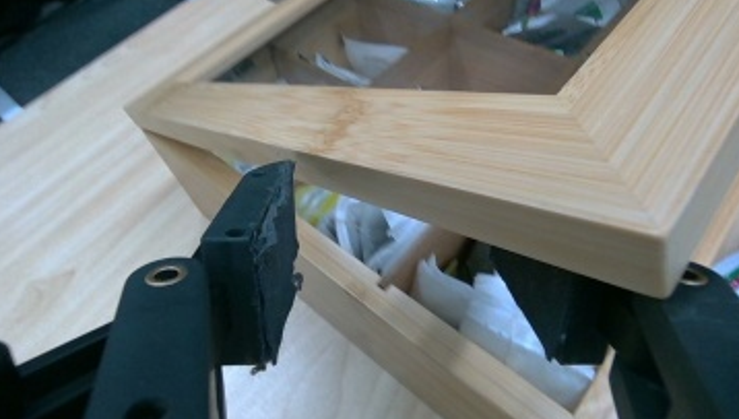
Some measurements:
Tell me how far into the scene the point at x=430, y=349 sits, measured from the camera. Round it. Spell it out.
six inches
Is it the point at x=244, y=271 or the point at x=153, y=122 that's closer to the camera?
the point at x=244, y=271
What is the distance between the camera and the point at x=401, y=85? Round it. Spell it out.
nine inches
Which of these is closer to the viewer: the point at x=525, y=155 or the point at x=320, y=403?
the point at x=525, y=155
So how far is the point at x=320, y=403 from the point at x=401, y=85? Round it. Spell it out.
six inches
